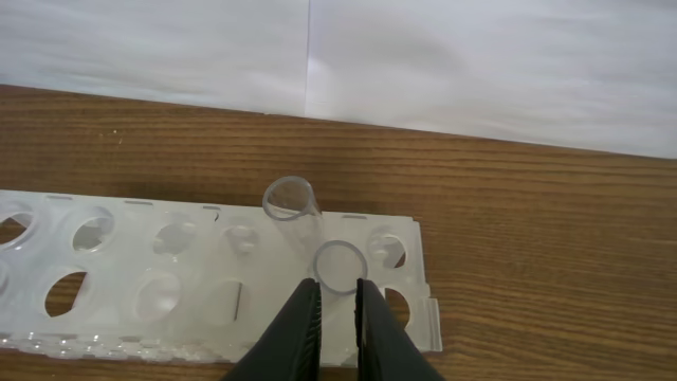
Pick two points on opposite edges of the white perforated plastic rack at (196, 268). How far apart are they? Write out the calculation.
Physical size ≈ 6.0 cm
Opposite edges: (221, 205), (221, 360)
Size in pixels = 360 - 205 = 155 px
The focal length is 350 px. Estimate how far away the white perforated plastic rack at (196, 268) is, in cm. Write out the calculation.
Distance = focal length · physical size / size in pixels = 350 · 6.0 / 155 = 13.5 cm
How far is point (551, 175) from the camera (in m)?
0.294
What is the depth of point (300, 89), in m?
0.274
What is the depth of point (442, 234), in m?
0.254
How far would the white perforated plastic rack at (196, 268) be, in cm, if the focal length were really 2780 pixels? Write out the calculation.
Distance = focal length · physical size / size in pixels = 2780 · 6.0 / 155 = 107.6 cm
